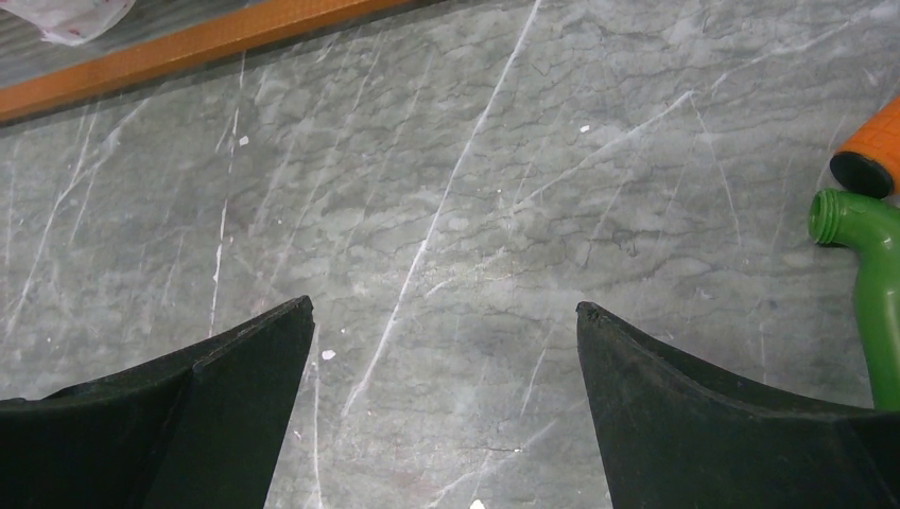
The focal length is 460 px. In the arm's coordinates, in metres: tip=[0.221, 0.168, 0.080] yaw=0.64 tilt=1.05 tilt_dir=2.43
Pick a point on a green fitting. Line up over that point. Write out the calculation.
Green fitting: at (854, 222)
Where the gripper would land: (502, 312)
Error right in the picture ≈ 0.132 m
Error up in the picture ≈ 0.030 m
Picture right, in the arm's axes = (cos(yaw), sin(yaw)) = (cos(0.64), sin(0.64)) = (0.802, 0.597)
Picture up, in the arm's axes = (-sin(yaw), cos(yaw)) = (-0.597, 0.802)
Move = error right × picture right + error up × picture up = 0.132 × (0.802, 0.597) + 0.030 × (-0.597, 0.802) = (0.088, 0.103) m
New position = tip + move = (0.221, 0.168) + (0.088, 0.103) = (0.309, 0.271) m
Distance to move = √(0.088² + 0.103²) = 0.135 m
Lined up to begin with (within 0.02 m)? 0.135 ≥ 0.02, so no
